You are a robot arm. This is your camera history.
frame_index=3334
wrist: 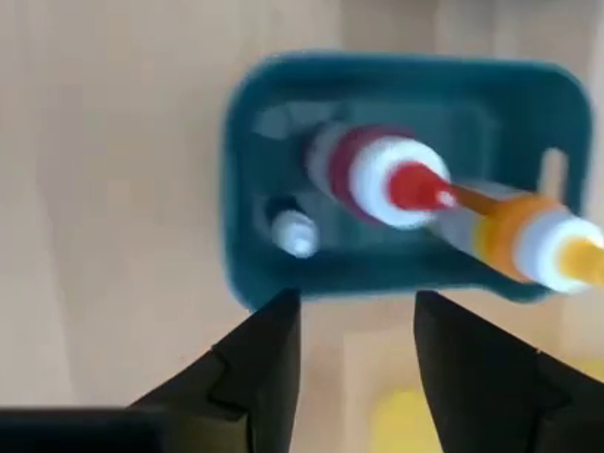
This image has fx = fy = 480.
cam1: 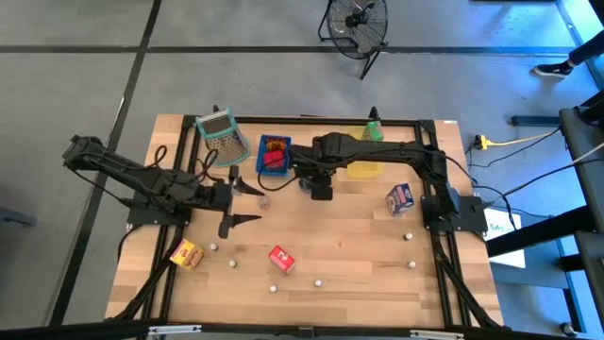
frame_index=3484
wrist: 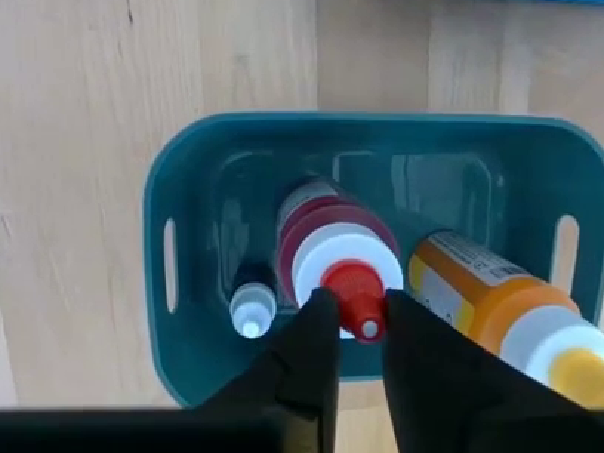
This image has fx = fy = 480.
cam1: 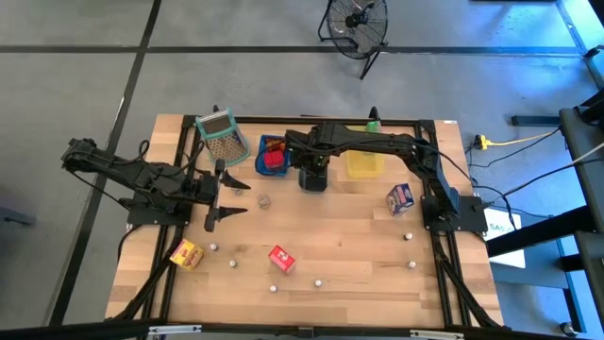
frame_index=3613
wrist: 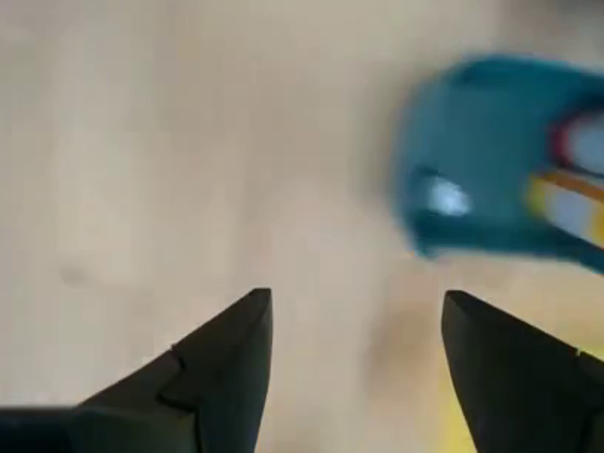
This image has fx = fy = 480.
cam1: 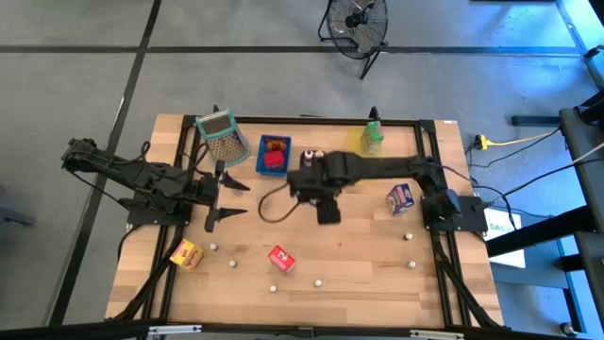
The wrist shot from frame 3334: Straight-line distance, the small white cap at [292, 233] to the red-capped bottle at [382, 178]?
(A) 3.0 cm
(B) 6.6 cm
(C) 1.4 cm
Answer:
B
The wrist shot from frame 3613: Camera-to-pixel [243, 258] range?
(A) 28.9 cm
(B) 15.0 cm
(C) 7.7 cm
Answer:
A
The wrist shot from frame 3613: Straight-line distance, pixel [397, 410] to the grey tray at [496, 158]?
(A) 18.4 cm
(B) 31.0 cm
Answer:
A
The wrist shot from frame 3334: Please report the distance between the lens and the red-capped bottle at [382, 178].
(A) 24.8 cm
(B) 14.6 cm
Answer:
B
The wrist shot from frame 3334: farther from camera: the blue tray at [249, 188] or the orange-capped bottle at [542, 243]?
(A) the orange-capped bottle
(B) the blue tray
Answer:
B
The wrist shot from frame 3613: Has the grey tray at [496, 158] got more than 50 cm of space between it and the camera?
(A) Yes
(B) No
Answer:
B
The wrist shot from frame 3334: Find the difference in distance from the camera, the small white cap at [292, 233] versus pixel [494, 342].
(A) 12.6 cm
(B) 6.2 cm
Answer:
A
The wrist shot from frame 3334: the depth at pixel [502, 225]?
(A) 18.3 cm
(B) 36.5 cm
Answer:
A
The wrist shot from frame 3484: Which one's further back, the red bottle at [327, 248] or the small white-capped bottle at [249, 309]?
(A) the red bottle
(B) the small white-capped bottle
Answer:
B
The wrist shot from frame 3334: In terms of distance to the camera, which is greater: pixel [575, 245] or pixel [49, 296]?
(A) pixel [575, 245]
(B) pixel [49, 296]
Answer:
B
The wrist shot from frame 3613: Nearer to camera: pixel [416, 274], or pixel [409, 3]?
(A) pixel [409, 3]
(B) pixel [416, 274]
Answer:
A
